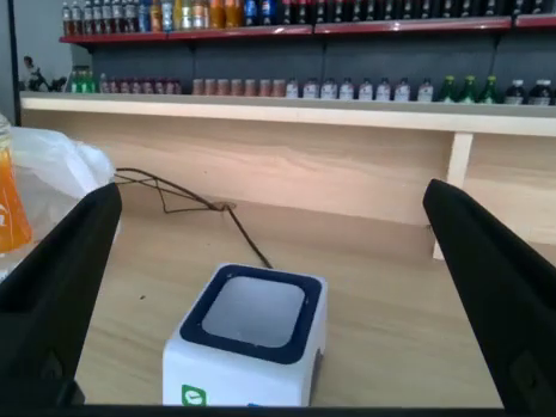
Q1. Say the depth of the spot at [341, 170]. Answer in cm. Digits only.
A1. 62.9

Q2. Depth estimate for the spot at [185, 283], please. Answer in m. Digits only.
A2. 0.454

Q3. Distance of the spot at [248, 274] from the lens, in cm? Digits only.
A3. 33.4

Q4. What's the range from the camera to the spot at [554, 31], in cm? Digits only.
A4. 169.4

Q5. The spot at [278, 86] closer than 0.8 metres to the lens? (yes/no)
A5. no

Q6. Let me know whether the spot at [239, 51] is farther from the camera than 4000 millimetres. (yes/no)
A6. no

